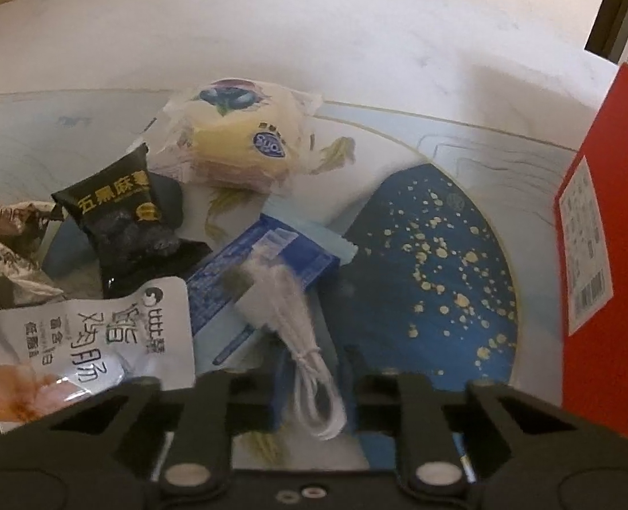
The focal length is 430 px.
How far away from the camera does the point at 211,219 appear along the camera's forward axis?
0.22 m

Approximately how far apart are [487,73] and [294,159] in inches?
10.09

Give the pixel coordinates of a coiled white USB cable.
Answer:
[307, 360]

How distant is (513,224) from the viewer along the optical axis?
23.3cm

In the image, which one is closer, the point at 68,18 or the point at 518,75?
the point at 518,75

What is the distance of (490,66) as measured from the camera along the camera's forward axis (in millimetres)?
366

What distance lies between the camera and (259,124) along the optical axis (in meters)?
0.20

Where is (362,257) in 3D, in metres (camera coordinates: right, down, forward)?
(0.024, 0.001, 0.211)

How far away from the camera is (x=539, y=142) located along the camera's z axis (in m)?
0.29

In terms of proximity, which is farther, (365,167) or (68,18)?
(68,18)

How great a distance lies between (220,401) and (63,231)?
7.12 inches

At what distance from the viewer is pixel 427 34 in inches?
15.65

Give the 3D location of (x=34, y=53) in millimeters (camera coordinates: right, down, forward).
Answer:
(-303, -217, 350)

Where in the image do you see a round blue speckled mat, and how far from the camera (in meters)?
(439, 274), 0.207 meters

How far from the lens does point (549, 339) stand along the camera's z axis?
7.36 inches

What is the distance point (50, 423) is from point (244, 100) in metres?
0.19

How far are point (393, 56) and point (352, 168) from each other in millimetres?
173

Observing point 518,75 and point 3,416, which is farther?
point 518,75

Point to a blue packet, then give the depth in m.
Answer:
(304,253), 0.193 m

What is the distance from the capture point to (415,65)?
13.69 inches
